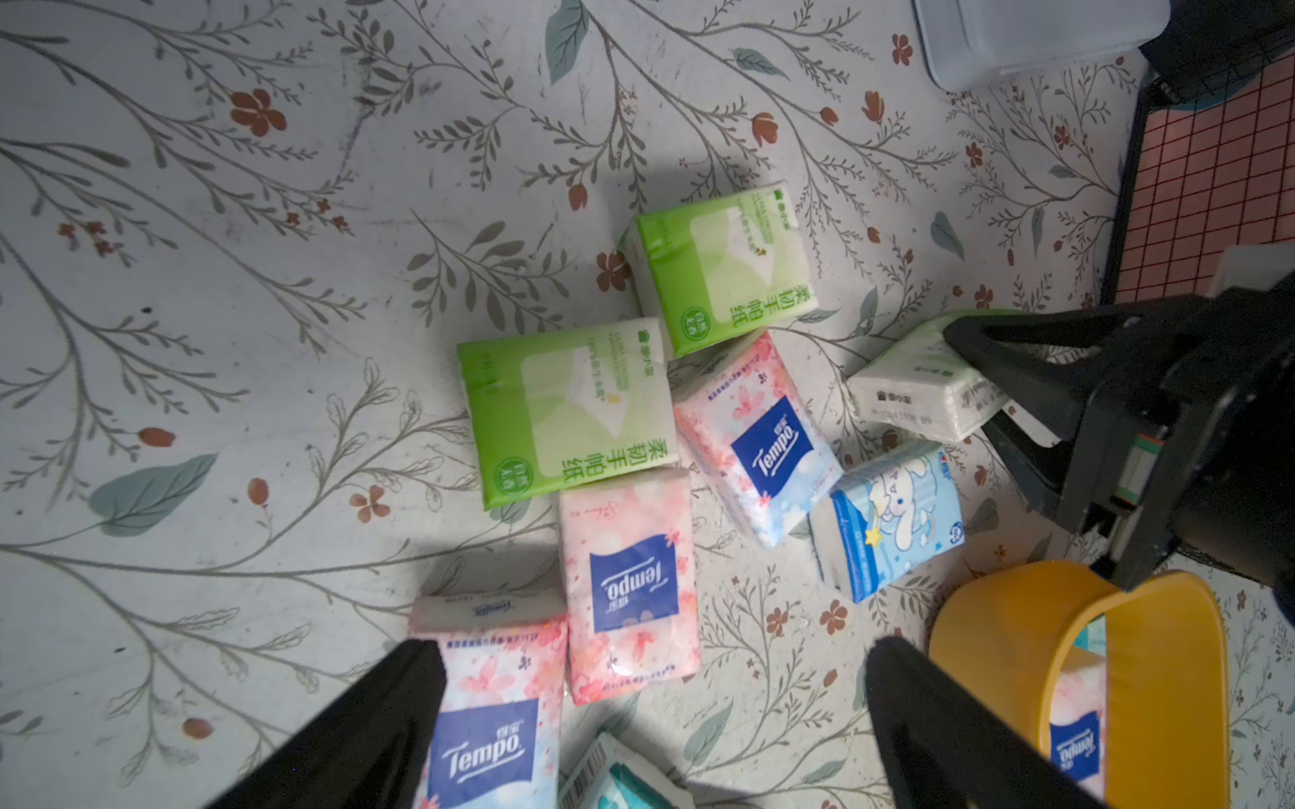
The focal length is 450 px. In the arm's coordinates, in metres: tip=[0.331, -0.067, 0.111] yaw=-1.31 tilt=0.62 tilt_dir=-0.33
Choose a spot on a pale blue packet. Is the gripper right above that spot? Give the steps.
Pale blue packet: at (890, 517)
Spot straight below the gripper: (573, 565)
Offset right in the image ~ 0.149 m
Offset up in the image ~ 0.005 m
Image right, in the arm's axes = (cos(yaw), sin(yaw)) = (cos(-1.31), sin(-1.31)) = (0.258, -0.966)
Image up, in the arm's axes = (-sin(yaw), cos(yaw)) = (0.966, 0.258)
Move = offset right * image right + offset up * image up = 0.149 * (0.258, -0.966) + 0.005 * (0.966, 0.258) = (0.043, -0.143) m
Goal = tip + move = (0.331, -0.067) + (0.043, -0.143) = (0.374, -0.210) m
Length of the move = sqrt(0.043**2 + (-0.143)**2) = 0.149 m
Lined up (within 0.02 m)? 0.149 >= 0.02, so no
